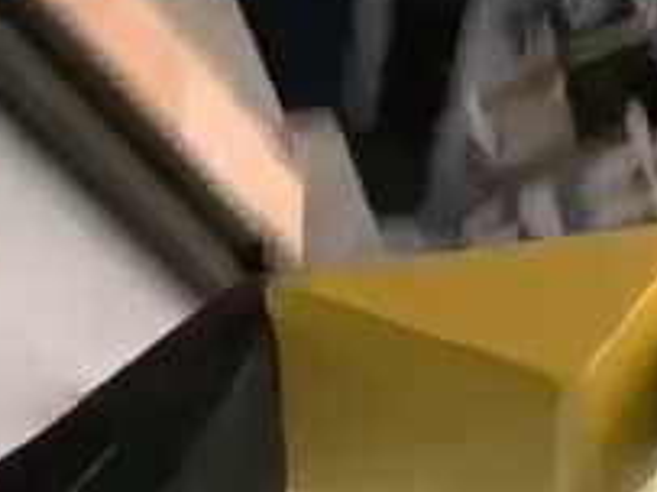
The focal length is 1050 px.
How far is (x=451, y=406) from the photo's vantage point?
8.8cm

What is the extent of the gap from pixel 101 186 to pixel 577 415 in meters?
0.459

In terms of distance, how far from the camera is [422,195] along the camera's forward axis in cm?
20.6

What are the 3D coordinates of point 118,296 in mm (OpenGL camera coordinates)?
(-101, -23, -519)

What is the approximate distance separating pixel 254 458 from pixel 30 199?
423 millimetres

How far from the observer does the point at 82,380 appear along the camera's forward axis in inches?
18.52

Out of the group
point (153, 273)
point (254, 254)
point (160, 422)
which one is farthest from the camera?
point (254, 254)

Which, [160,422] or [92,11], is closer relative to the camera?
[160,422]

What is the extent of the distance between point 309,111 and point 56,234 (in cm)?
35.9

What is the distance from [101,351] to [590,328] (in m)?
0.425

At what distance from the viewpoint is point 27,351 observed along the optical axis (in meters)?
0.447

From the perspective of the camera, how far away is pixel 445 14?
222 mm

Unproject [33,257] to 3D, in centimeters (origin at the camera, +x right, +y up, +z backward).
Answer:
(-12.9, -0.4, -47.1)

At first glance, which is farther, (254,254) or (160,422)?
(254,254)

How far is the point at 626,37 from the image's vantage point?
404.3 centimetres

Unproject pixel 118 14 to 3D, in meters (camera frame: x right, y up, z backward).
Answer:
(-0.121, 0.134, -0.605)

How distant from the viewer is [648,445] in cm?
9.6

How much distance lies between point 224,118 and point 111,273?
0.193 meters

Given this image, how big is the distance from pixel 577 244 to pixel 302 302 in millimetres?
27

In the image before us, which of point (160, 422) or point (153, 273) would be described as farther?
point (153, 273)

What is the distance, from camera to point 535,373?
0.084 meters

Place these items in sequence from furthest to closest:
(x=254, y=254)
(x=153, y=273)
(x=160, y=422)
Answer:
1. (x=254, y=254)
2. (x=153, y=273)
3. (x=160, y=422)

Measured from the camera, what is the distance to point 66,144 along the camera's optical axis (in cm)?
50.3
